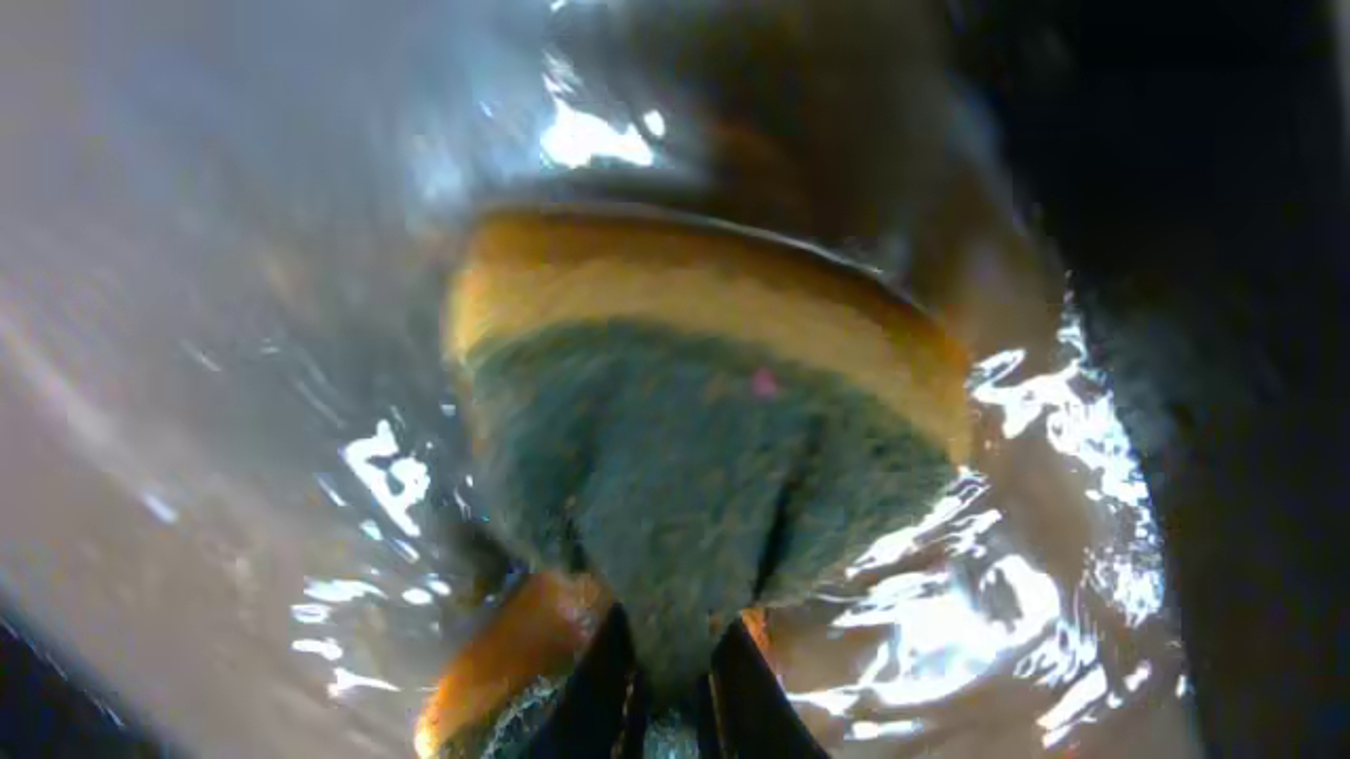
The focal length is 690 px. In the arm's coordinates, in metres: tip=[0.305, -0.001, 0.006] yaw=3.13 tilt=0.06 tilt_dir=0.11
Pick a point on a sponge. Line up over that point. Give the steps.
Sponge: at (697, 445)
Spot straight below the gripper: (667, 627)
Offset right in the picture ~ 0.003 m
Offset up in the picture ~ 0.028 m
Picture right, in the arm's axes = (cos(yaw), sin(yaw)) = (cos(3.13), sin(3.13)) = (-1.000, 0.012)
Picture up, in the arm's axes = (-sin(yaw), cos(yaw)) = (-0.012, -1.000)
Move = offset right * picture right + offset up * picture up = 0.003 * (-1.000, 0.012) + 0.028 * (-0.012, -1.000) = (-0.003, -0.028) m
Goal = tip + move = (0.305, -0.001) + (-0.003, -0.028) = (0.302, -0.029) m
Distance to move = sqrt((-0.003)**2 + (-0.028)**2) = 0.028 m
Lined up before the move (within 0.02 m)? 0.028 >= 0.02, so no
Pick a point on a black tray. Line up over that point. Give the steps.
Black tray: at (1213, 317)
Spot straight below the gripper: (667, 627)
Offset right in the picture ~ 0.064 m
Offset up in the picture ~ 0.044 m
Picture right, in the arm's axes = (cos(yaw), sin(yaw)) = (cos(3.13), sin(3.13)) = (-1.000, 0.012)
Picture up, in the arm's axes = (-sin(yaw), cos(yaw)) = (-0.012, -1.000)
Move = offset right * picture right + offset up * picture up = 0.064 * (-1.000, 0.012) + 0.044 * (-0.012, -1.000) = (-0.065, -0.043) m
Goal = tip + move = (0.305, -0.001) + (-0.065, -0.043) = (0.240, -0.044) m
Distance to move = sqrt((-0.065)**2 + (-0.043)**2) = 0.078 m
Lined up before the move (within 0.02 m)? 0.078 >= 0.02, so no
